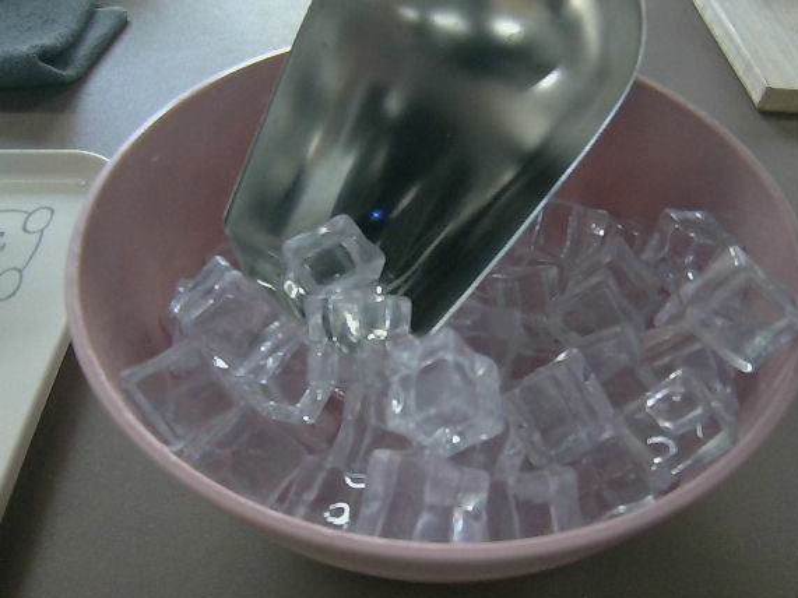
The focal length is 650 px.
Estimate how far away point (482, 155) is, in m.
0.19
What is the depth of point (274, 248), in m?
0.20
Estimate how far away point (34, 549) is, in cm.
21.4
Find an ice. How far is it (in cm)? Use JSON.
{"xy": [401, 482], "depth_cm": 15.7}
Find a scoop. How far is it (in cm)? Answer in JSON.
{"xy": [426, 119], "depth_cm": 19.6}
